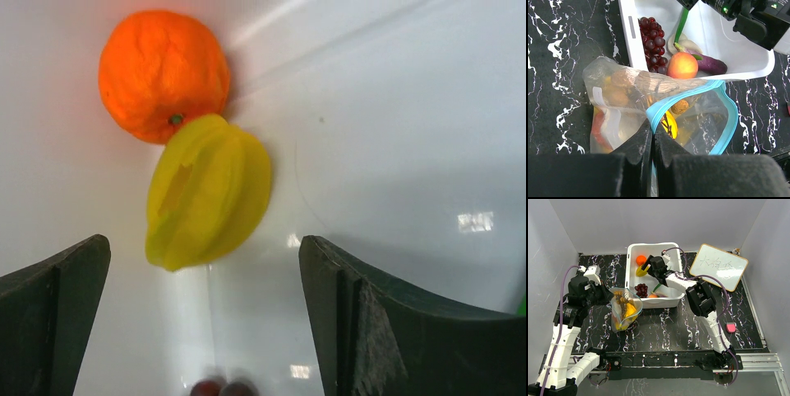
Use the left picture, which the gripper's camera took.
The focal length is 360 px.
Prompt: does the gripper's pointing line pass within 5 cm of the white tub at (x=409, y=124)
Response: No

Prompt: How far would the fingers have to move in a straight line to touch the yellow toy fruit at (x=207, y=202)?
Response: Approx. 2.7 cm

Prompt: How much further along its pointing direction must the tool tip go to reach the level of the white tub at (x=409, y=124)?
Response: Approx. 3.9 cm

